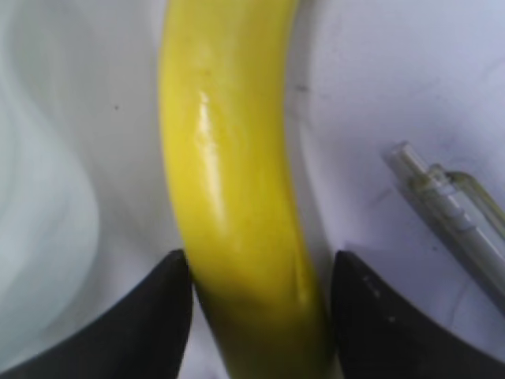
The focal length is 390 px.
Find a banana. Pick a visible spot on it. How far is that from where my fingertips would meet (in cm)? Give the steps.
Where the fingertips would meet: pixel (259, 277), depth: about 12.0 cm
Banana: pixel (236, 173), depth: about 9.9 cm
Ahead = object depth - fingertip depth = 9.9 - 12.0 = -2.1 cm
Right of the fingertips: about -0.6 cm
Down from the fingertips: about -3.2 cm
Straight-line distance = sqrt(ahead^2 + right^2 + down^2) = sqrt((-2.1)^2 + (-0.6)^2 + (-3.2)^2) = 3.9 cm
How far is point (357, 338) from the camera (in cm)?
9.4
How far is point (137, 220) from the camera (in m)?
0.138
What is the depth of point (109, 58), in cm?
13.2
